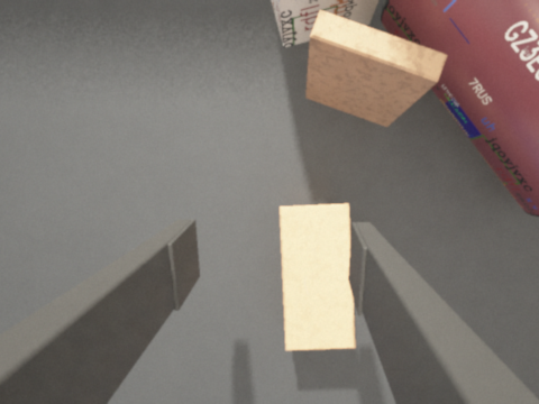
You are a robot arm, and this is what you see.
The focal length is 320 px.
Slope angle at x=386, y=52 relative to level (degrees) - 0°
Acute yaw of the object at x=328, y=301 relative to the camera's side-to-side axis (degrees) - 88°
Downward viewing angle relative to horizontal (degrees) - 85°
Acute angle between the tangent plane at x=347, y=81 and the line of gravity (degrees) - 0°
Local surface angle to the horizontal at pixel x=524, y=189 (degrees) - 88°
